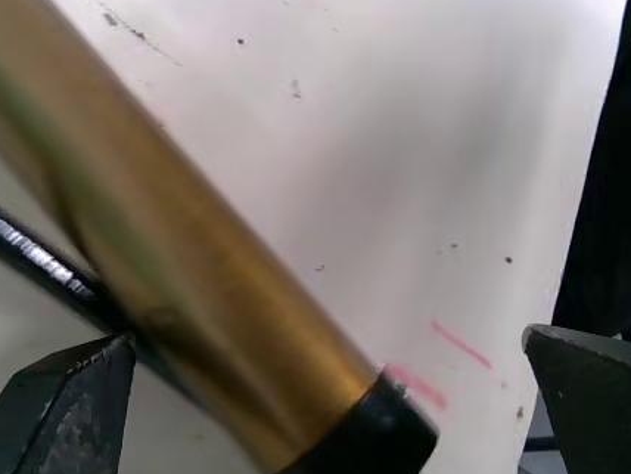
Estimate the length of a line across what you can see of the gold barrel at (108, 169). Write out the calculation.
Physical size: about 2.1 cm
Endpoints: (54, 216), (157, 127)
Apparent size = sqrt((157 - 54)^2 + (216 - 127)^2) = 136 px
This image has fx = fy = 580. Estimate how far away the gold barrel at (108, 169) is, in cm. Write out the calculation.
Distance = focal length * physical size / apparent size = 580 * 2.1 / 136 = 9.0 cm
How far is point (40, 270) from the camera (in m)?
0.091
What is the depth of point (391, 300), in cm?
15.6
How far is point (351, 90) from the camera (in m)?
0.184
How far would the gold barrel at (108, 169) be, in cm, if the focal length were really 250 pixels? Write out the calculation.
Distance = focal length * physical size / apparent size = 250 * 2.1 / 136 = 3.9 cm
